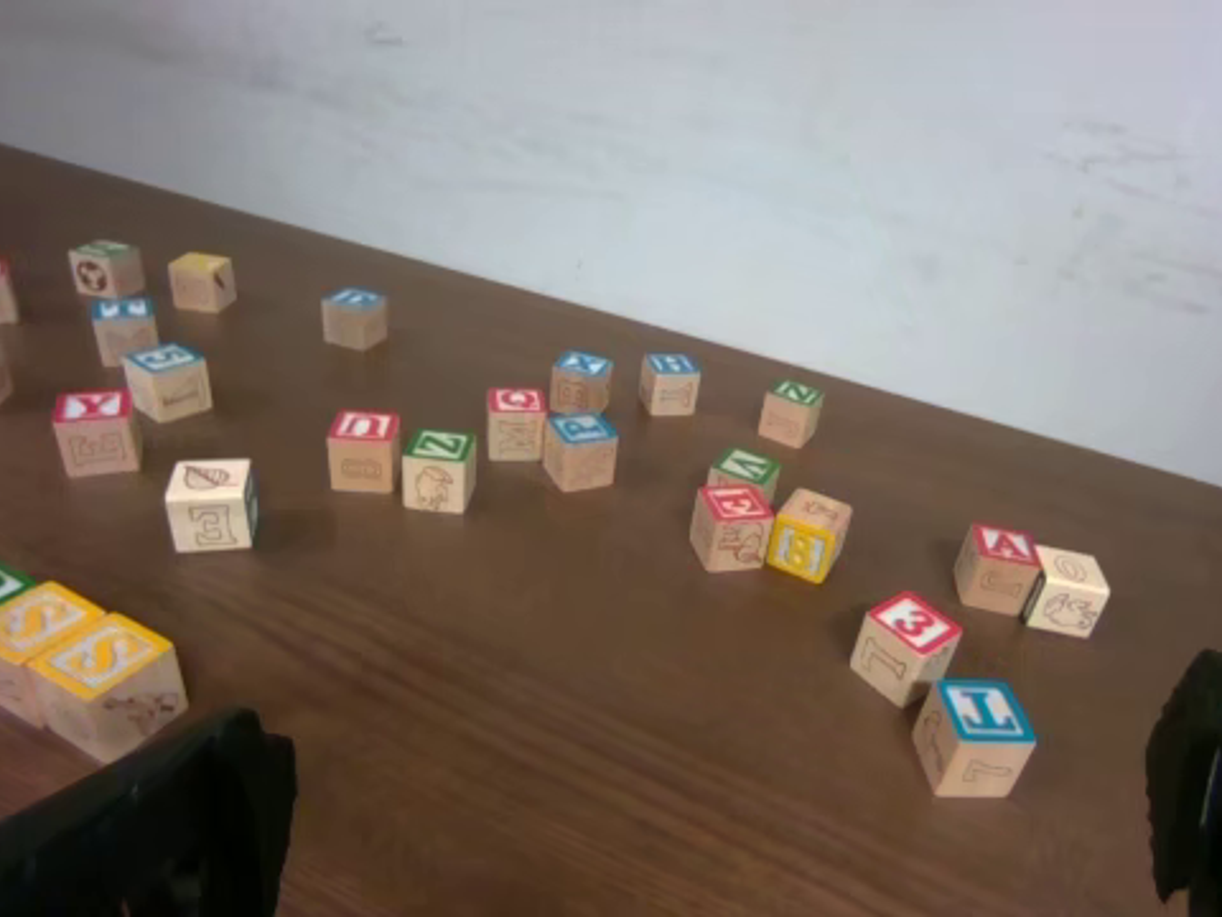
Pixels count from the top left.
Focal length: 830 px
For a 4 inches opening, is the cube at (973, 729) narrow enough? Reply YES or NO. YES
